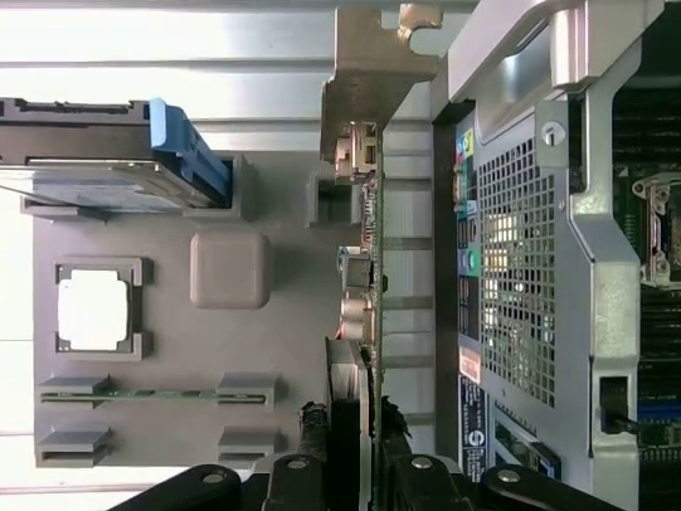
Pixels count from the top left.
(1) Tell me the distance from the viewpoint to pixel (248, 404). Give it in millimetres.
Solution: Its depth is about 321 millimetres.
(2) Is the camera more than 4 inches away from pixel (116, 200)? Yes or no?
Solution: yes
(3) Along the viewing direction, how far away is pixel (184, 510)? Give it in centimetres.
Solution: Pixel (184, 510) sits about 8.7 centimetres away.
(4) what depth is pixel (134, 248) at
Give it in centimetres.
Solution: 31.8 centimetres or so.
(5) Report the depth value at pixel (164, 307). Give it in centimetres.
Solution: It's 32.0 centimetres away.
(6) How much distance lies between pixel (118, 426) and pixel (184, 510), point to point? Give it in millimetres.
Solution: The distance is about 267 millimetres.
